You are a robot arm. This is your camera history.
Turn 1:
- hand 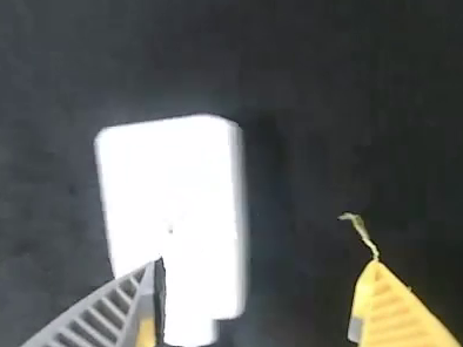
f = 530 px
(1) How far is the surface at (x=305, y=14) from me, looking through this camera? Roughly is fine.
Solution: ~5 in.
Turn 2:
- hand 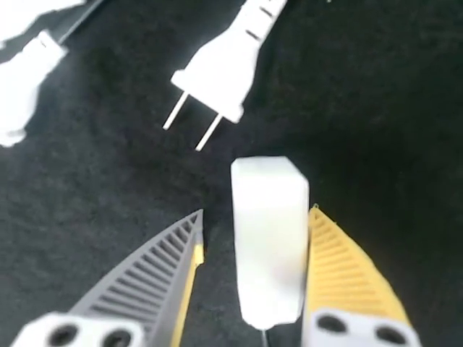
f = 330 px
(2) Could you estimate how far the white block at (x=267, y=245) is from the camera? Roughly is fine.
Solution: ~4 in.
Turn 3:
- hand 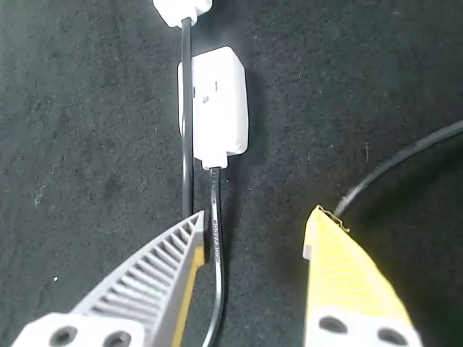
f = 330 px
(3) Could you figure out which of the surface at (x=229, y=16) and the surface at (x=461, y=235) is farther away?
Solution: The surface at (x=229, y=16).
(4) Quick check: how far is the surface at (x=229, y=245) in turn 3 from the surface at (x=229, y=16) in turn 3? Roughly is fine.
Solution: ~5 in.
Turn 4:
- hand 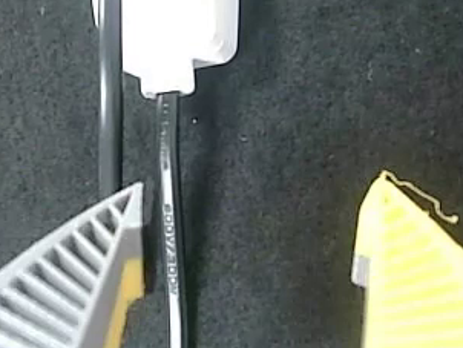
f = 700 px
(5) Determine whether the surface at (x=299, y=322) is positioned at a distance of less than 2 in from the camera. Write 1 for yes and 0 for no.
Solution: 0
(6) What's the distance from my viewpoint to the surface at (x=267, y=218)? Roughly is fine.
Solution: ~6 in.
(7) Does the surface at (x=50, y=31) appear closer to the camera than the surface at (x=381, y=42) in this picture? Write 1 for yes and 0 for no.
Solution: 0
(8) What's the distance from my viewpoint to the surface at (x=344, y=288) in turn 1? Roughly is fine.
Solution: ~6 in.
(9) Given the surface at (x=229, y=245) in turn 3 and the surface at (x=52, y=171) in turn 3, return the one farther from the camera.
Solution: The surface at (x=52, y=171) in turn 3.
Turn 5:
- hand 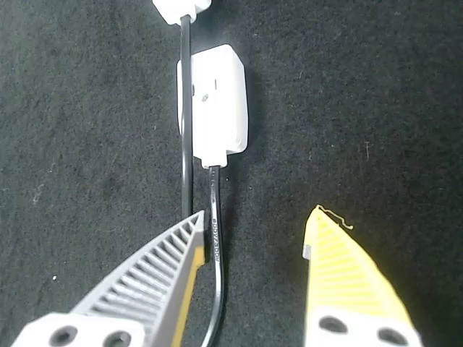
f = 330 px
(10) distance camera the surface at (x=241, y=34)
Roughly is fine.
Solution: ~7 in.
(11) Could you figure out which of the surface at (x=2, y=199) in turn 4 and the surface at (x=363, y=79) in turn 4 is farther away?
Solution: The surface at (x=2, y=199) in turn 4.
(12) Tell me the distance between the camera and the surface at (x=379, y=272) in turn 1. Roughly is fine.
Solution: ~5 in.
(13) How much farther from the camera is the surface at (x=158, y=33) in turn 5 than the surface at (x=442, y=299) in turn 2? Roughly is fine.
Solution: 3 in.
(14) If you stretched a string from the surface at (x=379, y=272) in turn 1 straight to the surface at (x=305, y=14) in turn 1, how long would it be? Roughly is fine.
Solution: ~3 in.
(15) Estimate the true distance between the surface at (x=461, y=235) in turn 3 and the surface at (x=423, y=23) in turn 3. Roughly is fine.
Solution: ~4 in.
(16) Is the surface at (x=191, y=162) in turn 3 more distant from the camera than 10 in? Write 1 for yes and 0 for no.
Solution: 0
